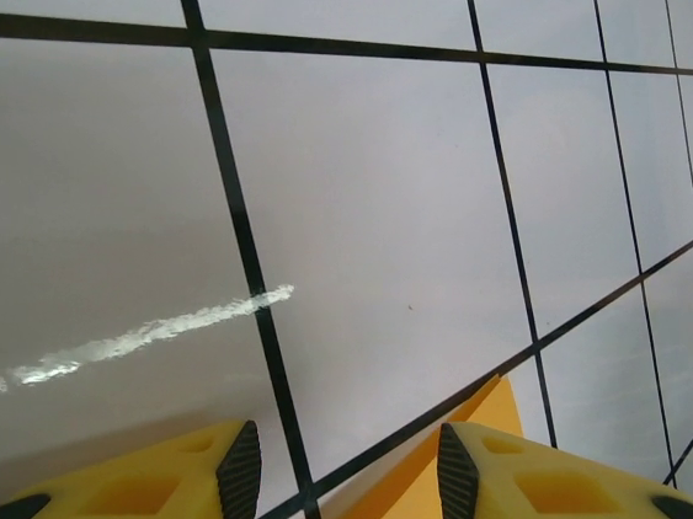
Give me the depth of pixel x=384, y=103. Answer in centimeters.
13 centimeters

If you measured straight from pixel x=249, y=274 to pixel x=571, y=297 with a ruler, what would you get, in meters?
0.14 meters

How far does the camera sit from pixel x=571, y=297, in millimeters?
188 millimeters

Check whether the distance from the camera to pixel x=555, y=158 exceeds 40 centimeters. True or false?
false

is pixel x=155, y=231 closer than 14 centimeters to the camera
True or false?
true

